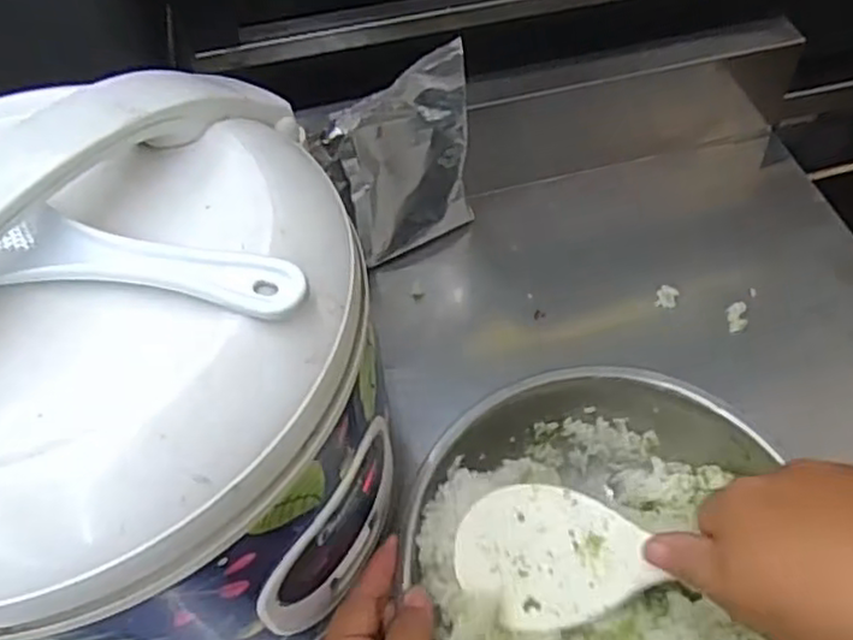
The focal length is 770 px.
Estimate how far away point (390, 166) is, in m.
0.516
